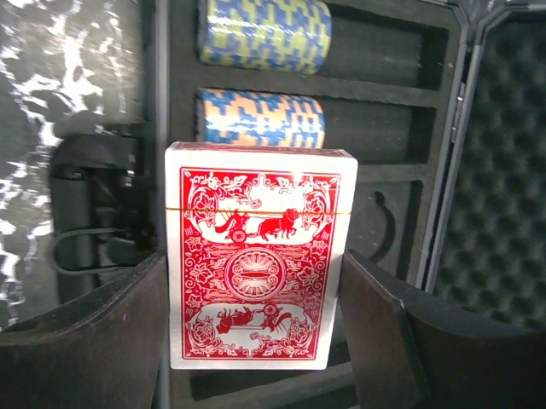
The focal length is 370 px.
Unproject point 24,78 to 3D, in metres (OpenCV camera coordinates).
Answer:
(-0.136, -0.069, 0.197)

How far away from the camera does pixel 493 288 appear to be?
309mm

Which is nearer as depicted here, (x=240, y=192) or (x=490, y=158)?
(x=240, y=192)

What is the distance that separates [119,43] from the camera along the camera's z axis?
21.2cm

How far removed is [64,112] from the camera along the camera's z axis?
209 mm

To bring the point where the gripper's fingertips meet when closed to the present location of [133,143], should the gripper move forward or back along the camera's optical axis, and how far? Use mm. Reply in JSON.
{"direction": "forward", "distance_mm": 38}

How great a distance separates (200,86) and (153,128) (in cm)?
3.2

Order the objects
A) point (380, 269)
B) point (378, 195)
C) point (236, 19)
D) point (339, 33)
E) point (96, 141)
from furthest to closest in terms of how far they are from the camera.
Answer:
1. point (378, 195)
2. point (339, 33)
3. point (96, 141)
4. point (236, 19)
5. point (380, 269)

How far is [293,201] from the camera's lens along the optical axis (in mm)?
123

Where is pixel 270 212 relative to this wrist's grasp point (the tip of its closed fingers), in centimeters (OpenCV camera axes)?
(0.6, -1.8, -2.6)

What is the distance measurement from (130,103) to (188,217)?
135mm

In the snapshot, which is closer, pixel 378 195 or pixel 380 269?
pixel 380 269

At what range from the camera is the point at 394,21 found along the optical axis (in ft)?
0.775

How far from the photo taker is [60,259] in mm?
210

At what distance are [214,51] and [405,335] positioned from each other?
15.9cm

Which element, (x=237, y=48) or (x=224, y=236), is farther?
(x=237, y=48)

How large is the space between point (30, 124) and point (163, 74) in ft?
0.293

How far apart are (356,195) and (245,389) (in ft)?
0.522

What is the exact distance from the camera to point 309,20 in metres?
0.187

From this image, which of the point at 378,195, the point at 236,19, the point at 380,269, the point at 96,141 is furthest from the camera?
the point at 378,195

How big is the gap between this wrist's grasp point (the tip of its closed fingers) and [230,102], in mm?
81

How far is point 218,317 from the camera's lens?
136 mm

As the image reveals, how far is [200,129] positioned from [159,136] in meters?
0.020

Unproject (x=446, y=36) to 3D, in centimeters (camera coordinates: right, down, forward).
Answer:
(11.7, -11.4, 25.3)

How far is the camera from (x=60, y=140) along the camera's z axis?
0.694 feet

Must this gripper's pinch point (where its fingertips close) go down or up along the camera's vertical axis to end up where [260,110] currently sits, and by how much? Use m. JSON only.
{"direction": "up", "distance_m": 0.069}

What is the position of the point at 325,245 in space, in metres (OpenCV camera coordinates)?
(0.018, 0.014, 0.129)
